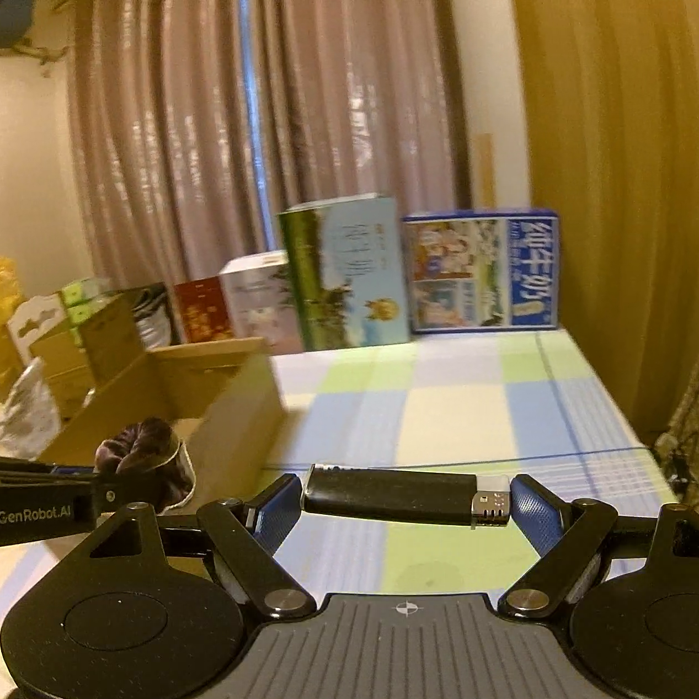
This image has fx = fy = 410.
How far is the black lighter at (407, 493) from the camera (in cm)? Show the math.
Actual size ~ 1.8 cm
Edges: (405, 521), (409, 471)
Size in pixels = sqrt((409 - 405)**2 + (521 - 471)**2) = 50 px
Depth = focal length * actual size / size in pixels = 410 * 1.8 / 50 = 14.8 cm
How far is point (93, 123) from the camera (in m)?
1.264
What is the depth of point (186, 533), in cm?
7.9
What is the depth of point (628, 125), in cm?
64.0
